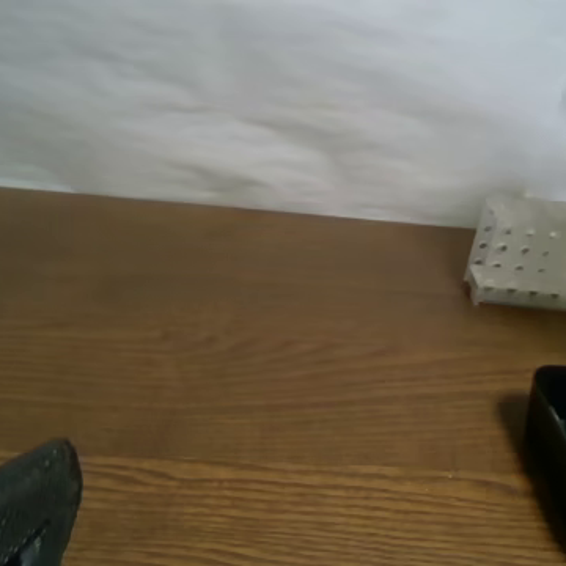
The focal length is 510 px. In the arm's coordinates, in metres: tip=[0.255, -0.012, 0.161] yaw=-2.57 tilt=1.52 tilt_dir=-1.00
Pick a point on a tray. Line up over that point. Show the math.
Tray: at (552, 433)
Spot straight below the gripper: below the picture
Gap right in the picture: about 0.145 m
Gap up in the picture: about 0.157 m
Picture right, in the arm's axes = (cos(yaw), sin(yaw)) = (cos(-2.57), sin(-2.57)) = (-0.841, -0.541)
Picture up, in the arm's axes = (-sin(yaw), cos(yaw)) = (0.541, -0.841)
Move = gap right * picture right + gap up * picture up = 0.145 * (-0.841, -0.541) + 0.157 * (0.541, -0.841) = (-0.037, -0.210) m
Goal = tip + move = (0.255, -0.012) + (-0.037, -0.210) = (0.218, -0.222) m
Length of the move = sqrt((-0.037)^2 + (-0.210)^2) = 0.213 m
Lined up to begin with (within 0.02 m)? 0.213 >= 0.02, so no
